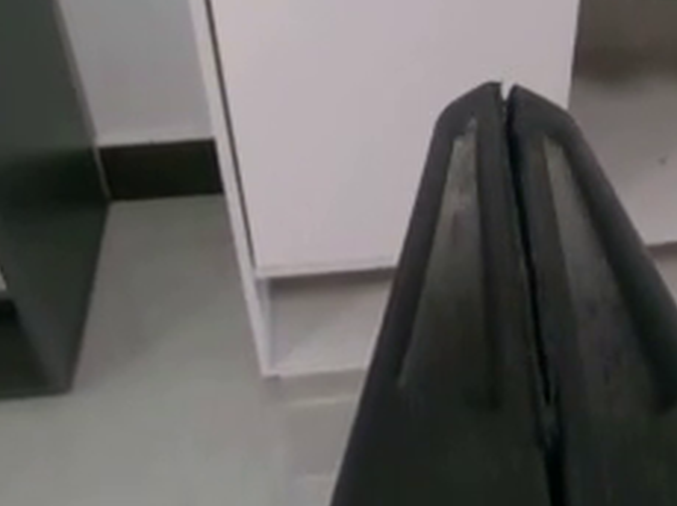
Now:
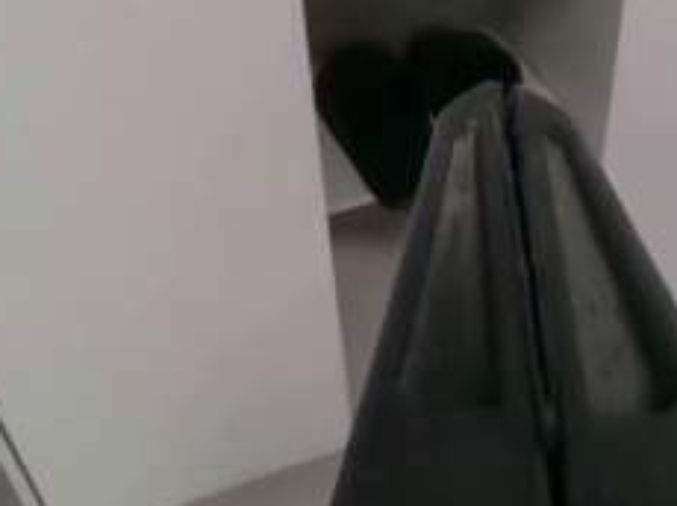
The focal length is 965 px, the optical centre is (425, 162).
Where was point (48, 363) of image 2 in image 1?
[284, 65]
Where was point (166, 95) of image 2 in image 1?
out of view
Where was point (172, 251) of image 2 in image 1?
out of view
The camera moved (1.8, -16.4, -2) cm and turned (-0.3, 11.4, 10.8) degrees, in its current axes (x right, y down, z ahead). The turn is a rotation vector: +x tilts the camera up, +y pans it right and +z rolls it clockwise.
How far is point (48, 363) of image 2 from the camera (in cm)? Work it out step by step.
In image 1: (284, 65)
Lens distortion: small
Corrected for the turn = (284, 65) rotated by (0.3, -11.4, -10.8) degrees = (63, 103)
Parallax in y = 103 - 363 = -260 px
Pixels from centre = 103 - 162 = -59 px
Depth = (focal length × move down - pixels from centre × move ahead) / parallax = (965 × (-16.4) - (-59) × (-2)) / (-260) = (-15826 - 118) / (-260) = -15944 / (-260) = 61.3 cm
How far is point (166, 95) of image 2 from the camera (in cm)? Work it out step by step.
In image 1: out of view, so can't triangulate
Estimated depth ≈ 52.1 cm
